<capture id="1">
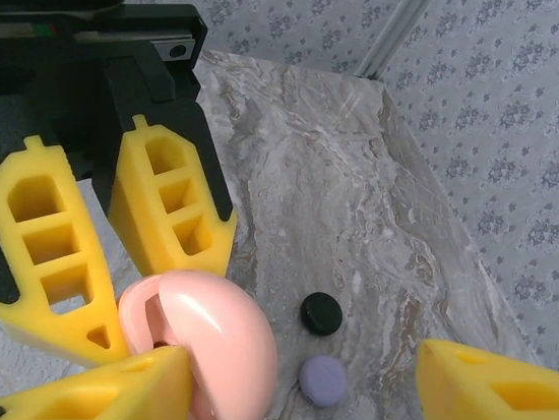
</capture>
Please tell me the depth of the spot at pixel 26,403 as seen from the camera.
2.7 in.
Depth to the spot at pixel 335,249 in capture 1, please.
20.5 in.
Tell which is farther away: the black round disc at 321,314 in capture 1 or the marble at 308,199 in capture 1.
The marble.
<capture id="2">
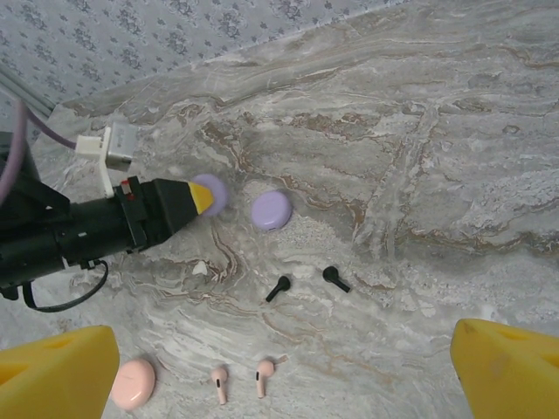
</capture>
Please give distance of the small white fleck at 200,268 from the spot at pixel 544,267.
13.6 in.
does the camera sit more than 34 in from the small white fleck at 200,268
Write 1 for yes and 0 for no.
0
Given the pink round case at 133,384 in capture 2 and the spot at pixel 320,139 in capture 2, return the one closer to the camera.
The pink round case at 133,384 in capture 2.
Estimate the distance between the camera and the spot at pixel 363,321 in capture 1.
18.6 in.
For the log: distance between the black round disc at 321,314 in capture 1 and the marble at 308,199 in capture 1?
6.9 in.
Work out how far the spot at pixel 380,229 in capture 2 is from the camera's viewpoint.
13.9 in.
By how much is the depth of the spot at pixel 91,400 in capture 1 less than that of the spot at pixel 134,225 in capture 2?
8.8 in.
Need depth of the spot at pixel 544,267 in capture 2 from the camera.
11.1 in.
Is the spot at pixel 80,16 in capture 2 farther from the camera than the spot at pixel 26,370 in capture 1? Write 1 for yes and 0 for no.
1
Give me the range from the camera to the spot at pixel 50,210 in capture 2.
10.6 in.
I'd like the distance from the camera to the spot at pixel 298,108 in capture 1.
26.2 in.
